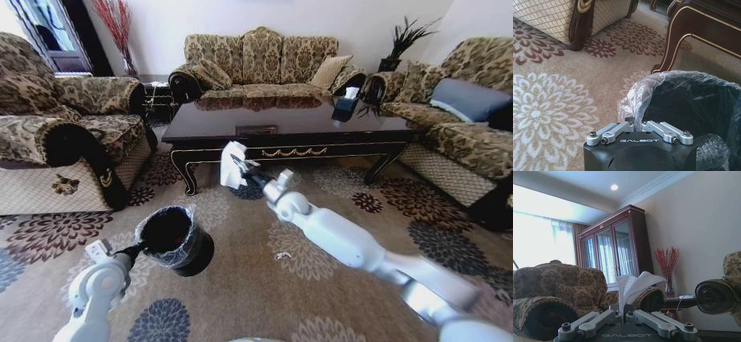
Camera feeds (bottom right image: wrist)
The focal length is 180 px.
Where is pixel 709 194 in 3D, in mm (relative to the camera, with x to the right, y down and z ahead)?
(1150, -867, 2689)

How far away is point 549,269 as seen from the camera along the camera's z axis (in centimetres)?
159.6

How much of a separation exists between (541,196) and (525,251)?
1096mm

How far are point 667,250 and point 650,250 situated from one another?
0.364m

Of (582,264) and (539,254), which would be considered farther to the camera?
(582,264)

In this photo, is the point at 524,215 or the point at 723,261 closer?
the point at 723,261

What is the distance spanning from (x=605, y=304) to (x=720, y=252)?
1.728 m

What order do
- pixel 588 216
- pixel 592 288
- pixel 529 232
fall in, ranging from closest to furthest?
pixel 592 288 → pixel 529 232 → pixel 588 216

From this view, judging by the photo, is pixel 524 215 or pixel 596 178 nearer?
pixel 596 178

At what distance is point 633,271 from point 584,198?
5.315 feet

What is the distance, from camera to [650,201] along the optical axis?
336.0 cm

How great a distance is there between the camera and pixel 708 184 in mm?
2720

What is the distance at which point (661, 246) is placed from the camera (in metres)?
3.153

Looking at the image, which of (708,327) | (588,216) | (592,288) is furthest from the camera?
(588,216)

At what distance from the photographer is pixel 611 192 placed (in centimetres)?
348.5

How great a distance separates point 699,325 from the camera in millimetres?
617

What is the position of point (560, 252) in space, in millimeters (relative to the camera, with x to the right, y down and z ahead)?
(-1415, -80, 3806)

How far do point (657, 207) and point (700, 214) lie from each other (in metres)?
0.760

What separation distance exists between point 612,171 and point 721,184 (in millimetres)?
1577

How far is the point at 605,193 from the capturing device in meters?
3.471

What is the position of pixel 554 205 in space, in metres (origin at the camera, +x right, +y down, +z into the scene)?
(-1.310, -0.914, 3.249)

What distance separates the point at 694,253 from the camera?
2.775 m

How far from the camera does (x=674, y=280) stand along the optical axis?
2949mm
